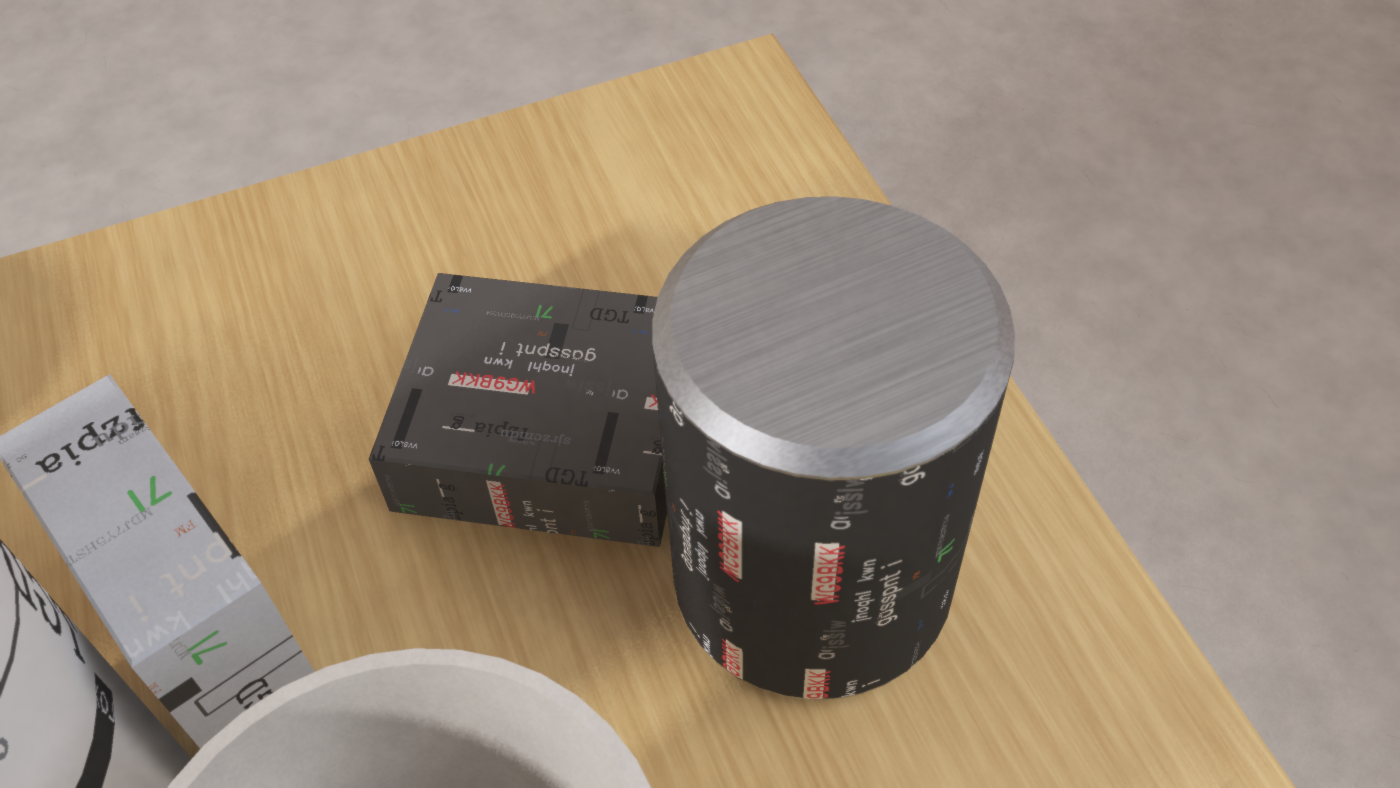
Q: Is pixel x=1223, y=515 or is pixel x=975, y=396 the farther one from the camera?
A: Pixel x=1223, y=515.
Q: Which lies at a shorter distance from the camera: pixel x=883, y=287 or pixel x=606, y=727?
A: Pixel x=606, y=727.
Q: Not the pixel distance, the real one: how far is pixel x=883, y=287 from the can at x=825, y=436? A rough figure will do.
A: 39 mm.
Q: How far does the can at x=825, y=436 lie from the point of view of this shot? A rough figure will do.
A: 257 mm.
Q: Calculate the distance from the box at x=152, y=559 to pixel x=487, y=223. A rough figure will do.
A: 200 mm.
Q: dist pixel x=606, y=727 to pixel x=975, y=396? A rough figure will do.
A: 94 mm.
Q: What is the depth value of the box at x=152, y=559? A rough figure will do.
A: 269 mm.
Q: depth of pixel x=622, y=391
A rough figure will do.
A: 367 mm.
